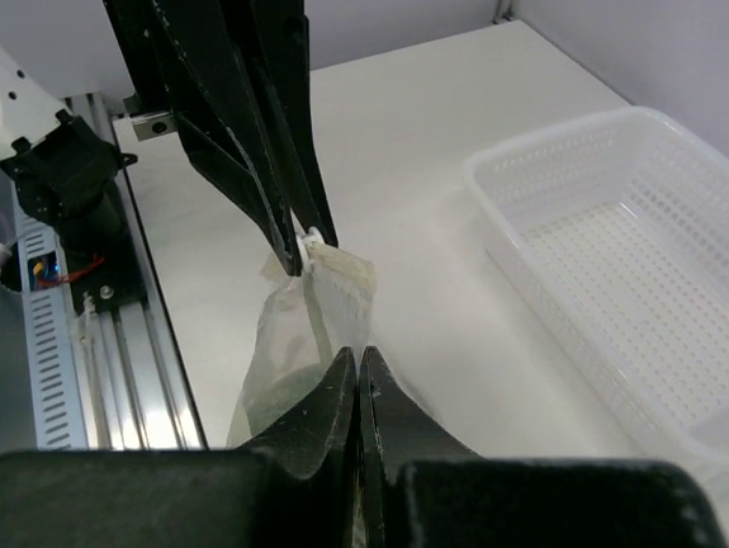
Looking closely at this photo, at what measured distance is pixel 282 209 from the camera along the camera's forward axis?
0.179 meters

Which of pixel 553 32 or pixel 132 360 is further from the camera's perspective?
pixel 553 32

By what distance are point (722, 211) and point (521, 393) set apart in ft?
0.953

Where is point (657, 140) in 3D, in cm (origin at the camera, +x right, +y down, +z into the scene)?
(32.7, -14.9, 54.9)

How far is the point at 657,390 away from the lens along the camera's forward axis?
45.2 centimetres

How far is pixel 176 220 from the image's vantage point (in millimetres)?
591

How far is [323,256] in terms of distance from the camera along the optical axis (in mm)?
183

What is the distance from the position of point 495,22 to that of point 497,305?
69.0 cm

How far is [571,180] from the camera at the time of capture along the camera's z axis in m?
0.575

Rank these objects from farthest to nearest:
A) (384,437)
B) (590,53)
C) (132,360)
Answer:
(590,53)
(132,360)
(384,437)

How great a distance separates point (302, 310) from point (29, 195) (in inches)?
15.69

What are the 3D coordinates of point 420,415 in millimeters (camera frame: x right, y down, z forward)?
(11, 27, 93)

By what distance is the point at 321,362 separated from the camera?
0.180 metres

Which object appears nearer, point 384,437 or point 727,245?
point 384,437

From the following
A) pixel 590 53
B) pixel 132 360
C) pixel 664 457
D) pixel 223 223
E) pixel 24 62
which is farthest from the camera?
pixel 590 53

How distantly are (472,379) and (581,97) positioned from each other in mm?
518

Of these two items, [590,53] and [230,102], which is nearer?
[230,102]

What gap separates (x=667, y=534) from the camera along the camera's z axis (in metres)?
0.030

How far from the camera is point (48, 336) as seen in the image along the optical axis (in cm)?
49.3

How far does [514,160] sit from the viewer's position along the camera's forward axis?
52.1cm

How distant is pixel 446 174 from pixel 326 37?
14.79 inches

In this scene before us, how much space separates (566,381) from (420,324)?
0.487 ft

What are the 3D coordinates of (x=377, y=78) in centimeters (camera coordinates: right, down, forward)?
(2.0, -30.3, 77.5)
